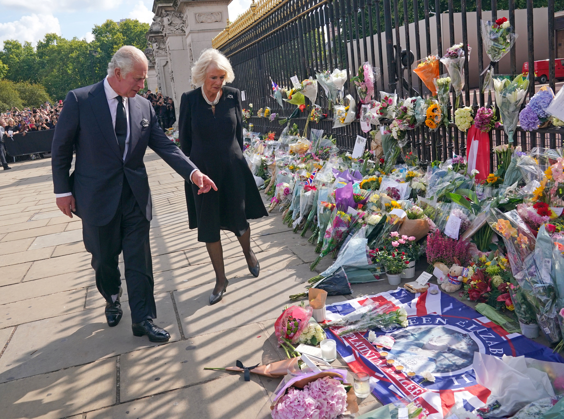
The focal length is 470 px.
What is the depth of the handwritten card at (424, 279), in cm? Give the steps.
Endpoints: (428, 273), (418, 285)
Real size ≈ 11.7 cm
Apparent size = √((428 - 418)² + (285 - 273)²) = 16 px
Distance = focal length × real size / apparent size = 470 × 11.7 / 16 = 343.7 cm
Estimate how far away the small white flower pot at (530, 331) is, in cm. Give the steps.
Endpoints: (520, 329), (539, 329)
Real size ≈ 10.5 cm
Apparent size = 539 - 520 = 19 px
Distance = focal length × real size / apparent size = 470 × 10.5 / 19 = 259.7 cm
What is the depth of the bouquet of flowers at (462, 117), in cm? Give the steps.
Endpoints: (465, 106), (465, 131)
Real size ≈ 21.4 cm
Apparent size = 131 - 106 = 25 px
Distance = focal length × real size / apparent size = 470 × 21.4 / 25 = 402.3 cm
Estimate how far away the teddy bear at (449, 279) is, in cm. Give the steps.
Endpoints: (453, 264), (453, 292)
Real size ≈ 20.6 cm
Apparent size = 292 - 264 = 28 px
Distance = focal length × real size / apparent size = 470 × 20.6 / 28 = 345.8 cm
